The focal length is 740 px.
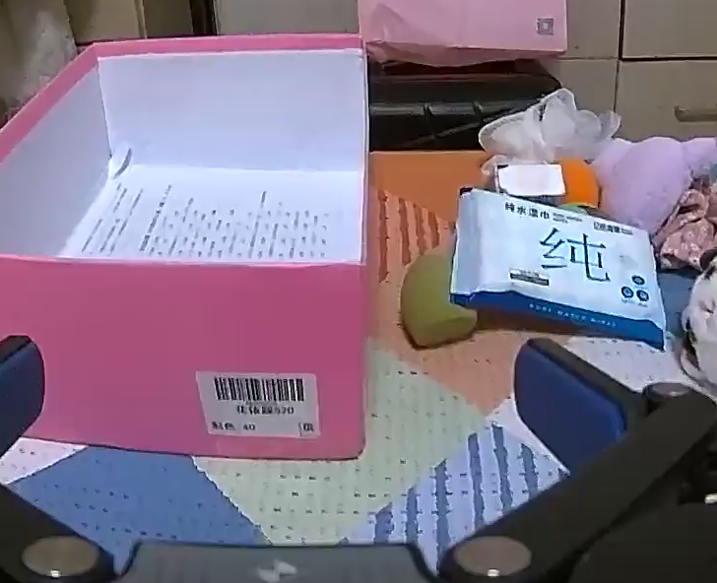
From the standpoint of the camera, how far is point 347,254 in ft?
1.547

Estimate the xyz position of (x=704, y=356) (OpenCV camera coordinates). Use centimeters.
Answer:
(17.8, 3.9, 34.9)

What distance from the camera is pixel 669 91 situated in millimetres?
1261

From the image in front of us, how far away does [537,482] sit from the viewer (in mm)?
324

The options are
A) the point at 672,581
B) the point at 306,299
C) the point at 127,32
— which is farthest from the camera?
the point at 127,32

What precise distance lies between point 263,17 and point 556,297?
950 millimetres

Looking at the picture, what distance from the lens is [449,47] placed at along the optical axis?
41.12 inches

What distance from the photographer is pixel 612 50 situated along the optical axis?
1.211 m

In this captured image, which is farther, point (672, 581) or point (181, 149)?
point (181, 149)

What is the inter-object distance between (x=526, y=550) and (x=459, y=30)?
1058 millimetres

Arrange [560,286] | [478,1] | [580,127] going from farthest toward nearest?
[478,1] → [580,127] → [560,286]

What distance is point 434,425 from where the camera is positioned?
14.00 inches

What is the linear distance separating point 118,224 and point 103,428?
0.701 ft

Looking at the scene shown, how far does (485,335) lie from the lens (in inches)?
16.16

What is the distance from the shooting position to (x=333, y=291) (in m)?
0.277

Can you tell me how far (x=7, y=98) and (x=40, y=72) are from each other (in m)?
0.083

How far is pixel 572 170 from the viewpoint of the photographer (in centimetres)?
48.4

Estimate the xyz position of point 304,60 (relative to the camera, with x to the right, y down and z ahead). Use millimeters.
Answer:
(-37, -165, 508)

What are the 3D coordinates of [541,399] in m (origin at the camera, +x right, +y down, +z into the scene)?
(0.035, 0.021, 0.135)

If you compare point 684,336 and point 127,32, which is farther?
point 127,32

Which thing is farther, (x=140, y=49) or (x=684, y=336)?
(x=140, y=49)

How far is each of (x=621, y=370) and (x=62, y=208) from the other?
0.365 m

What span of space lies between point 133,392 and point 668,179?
1.123 feet
